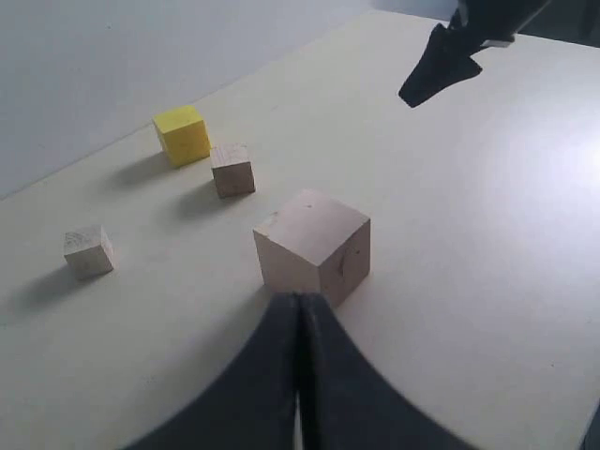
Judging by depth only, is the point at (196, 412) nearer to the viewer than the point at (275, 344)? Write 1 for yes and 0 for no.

1

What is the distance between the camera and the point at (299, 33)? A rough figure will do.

95 centimeters or so.

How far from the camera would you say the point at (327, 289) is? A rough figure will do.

Looks like 42 centimeters.

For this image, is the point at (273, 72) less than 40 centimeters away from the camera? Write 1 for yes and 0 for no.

0

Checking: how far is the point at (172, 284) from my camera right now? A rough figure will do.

50 centimeters.

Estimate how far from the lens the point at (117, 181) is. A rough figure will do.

Roughly 65 centimeters.

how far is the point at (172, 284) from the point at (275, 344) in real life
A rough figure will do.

Around 43 centimeters.

